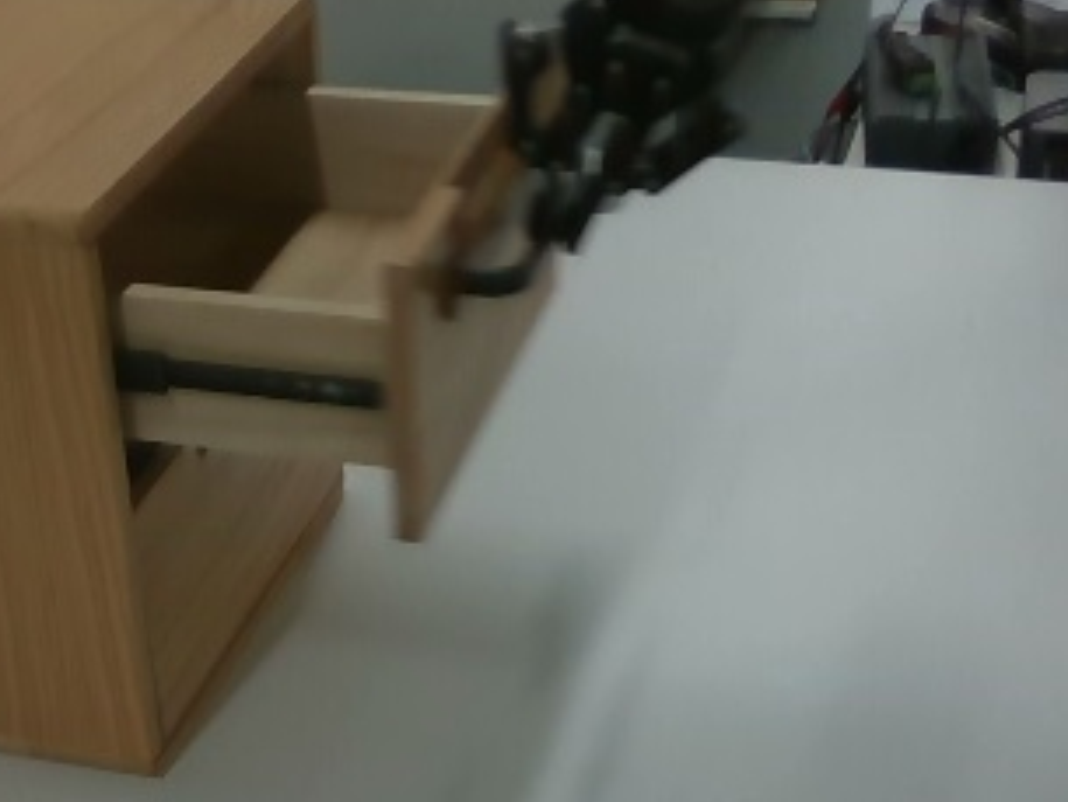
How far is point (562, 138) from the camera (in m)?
1.07
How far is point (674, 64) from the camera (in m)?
1.05
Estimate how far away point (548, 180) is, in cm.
108.9
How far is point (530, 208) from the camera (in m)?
1.10
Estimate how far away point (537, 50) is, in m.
1.05
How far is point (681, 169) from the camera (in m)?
1.08
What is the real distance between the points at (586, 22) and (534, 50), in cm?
2.9
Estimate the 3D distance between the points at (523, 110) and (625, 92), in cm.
5.1
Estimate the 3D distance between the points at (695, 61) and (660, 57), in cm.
1.8
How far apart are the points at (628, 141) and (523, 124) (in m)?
0.05
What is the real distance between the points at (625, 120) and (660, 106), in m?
0.02
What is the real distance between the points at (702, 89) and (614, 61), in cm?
5.1
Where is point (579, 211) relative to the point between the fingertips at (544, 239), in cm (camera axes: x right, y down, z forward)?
1.6, -1.1, -1.5
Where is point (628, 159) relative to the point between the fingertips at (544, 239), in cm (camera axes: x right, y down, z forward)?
3.8, -3.2, -4.0
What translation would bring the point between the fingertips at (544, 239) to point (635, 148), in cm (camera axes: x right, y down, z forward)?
4.0, -3.5, -4.9
